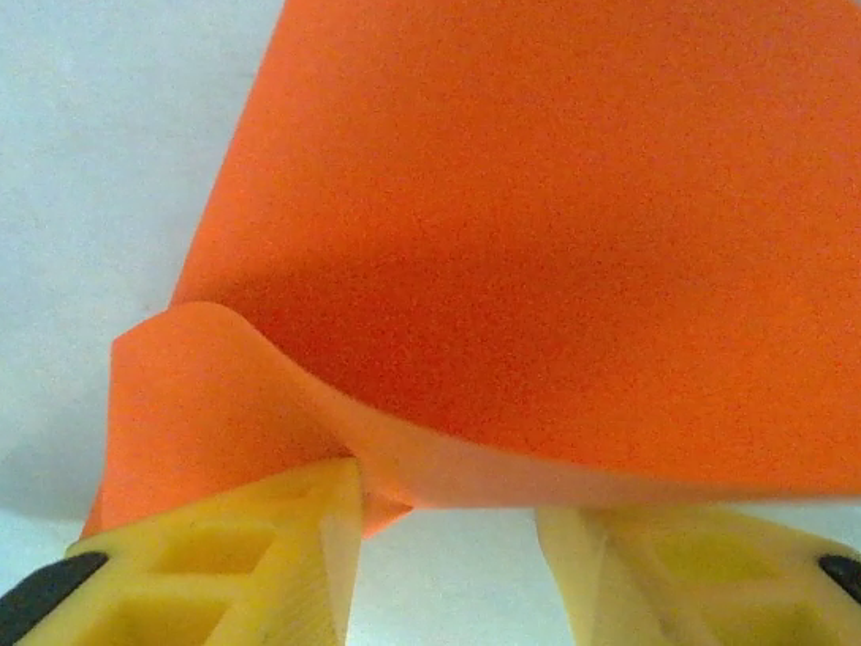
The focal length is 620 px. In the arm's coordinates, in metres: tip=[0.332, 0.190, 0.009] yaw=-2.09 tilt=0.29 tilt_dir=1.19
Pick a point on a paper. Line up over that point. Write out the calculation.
Paper: at (589, 203)
Going straight down, the gripper lands at: (468, 488)
Offset right in the image ~ 0.013 m
Offset up in the image ~ 0.050 m
Image right, in the arm's axes = (cos(yaw), sin(yaw)) = (cos(-2.09), sin(-2.09)) = (-0.496, -0.868)
Image up, in the arm's axes = (-sin(yaw), cos(yaw)) = (0.868, -0.496)
Move = offset right * image right + offset up * image up = 0.013 * (-0.496, -0.868) + 0.050 * (0.868, -0.496) = (0.037, -0.036) m
New position = tip + move = (0.332, 0.190) + (0.037, -0.036) = (0.369, 0.154) m
Length of the move = sqrt(0.037**2 + (-0.036)**2) = 0.052 m
Lined up already (within 0.02 m)? 0.052 >= 0.02, so no
